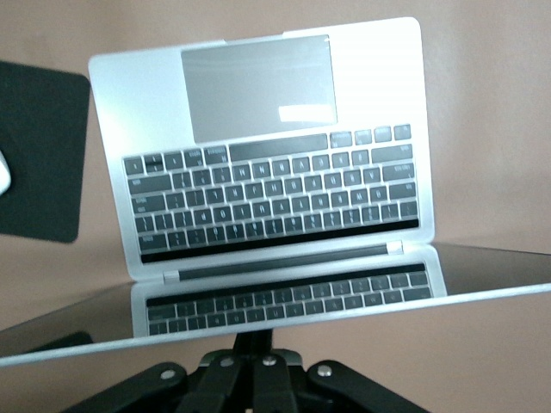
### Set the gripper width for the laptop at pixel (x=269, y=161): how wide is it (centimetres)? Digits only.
30.0

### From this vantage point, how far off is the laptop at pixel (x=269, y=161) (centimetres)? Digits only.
31.2

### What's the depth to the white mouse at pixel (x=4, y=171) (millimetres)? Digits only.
301

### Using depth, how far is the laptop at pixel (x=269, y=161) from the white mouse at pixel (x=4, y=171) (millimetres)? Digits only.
241

